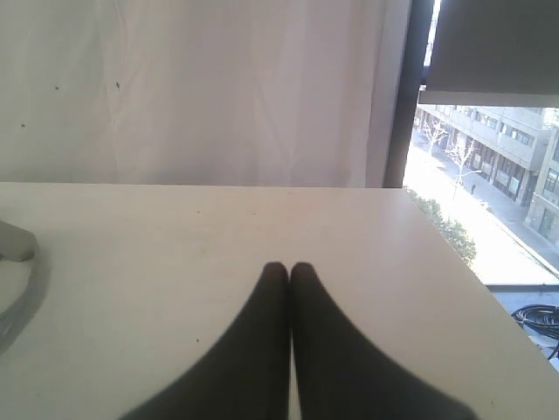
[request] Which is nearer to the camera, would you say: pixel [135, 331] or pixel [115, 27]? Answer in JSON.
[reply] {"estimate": "pixel [135, 331]"}
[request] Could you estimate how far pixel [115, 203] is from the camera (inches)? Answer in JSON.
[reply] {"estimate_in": 26.7}
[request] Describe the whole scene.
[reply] A mostly bare, pale table fills the view, with a white sheet-like backdrop behind it and dark gripper jaws at the bottom. A grey curved object is at the left edge. On the right, a window with a dark blind partly lowered looks out on a bright street with buildings and trees, and a black cable lies beside the table.
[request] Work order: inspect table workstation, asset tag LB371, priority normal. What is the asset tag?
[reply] LB371
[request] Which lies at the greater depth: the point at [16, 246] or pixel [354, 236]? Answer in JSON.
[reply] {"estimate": "pixel [354, 236]"}
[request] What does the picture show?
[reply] A gripper's view of a nearly empty pale table in front of a white backdrop, with a window on the right.
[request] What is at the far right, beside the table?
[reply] A coiled black cable is next to the table's right edge.
